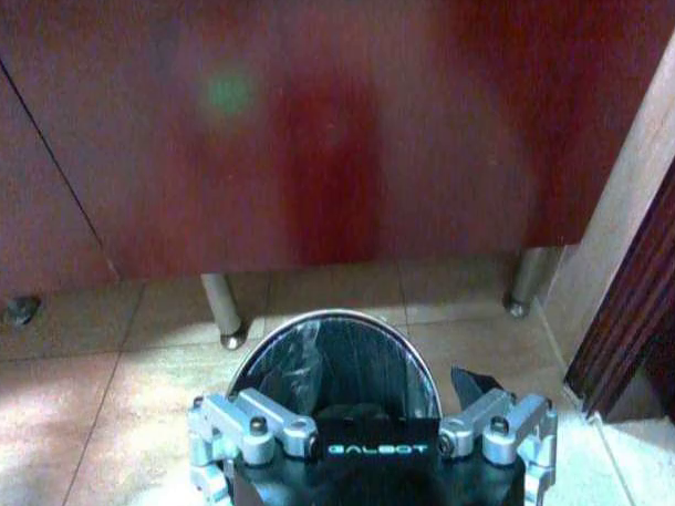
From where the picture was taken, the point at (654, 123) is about 451 mm away.
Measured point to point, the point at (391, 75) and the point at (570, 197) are 331 mm apart.
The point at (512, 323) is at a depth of 757 mm.
